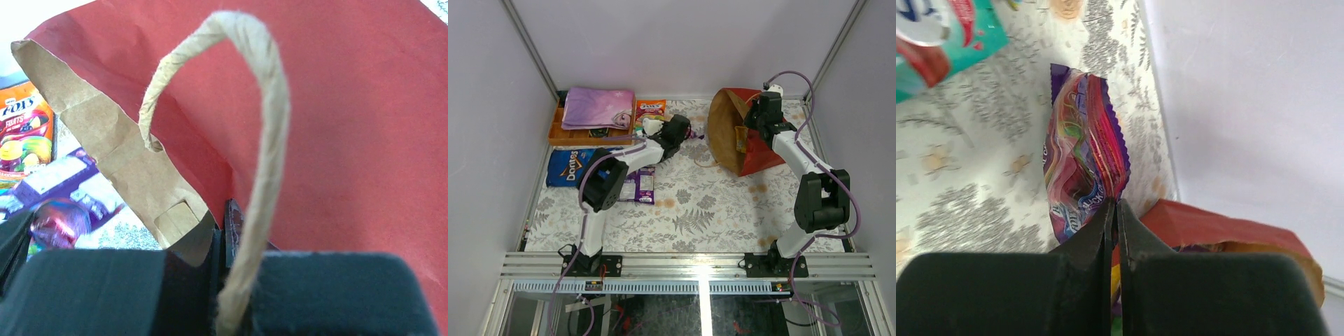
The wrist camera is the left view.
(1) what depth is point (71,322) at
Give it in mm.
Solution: around 30 millimeters
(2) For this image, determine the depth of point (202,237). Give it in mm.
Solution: around 92 millimeters
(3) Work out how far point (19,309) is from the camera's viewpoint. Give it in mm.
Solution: around 31 millimeters
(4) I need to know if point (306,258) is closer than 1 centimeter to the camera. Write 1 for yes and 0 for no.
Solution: 0
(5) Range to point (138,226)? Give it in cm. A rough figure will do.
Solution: around 37 centimeters
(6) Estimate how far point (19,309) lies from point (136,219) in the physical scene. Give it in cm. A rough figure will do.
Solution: around 35 centimeters
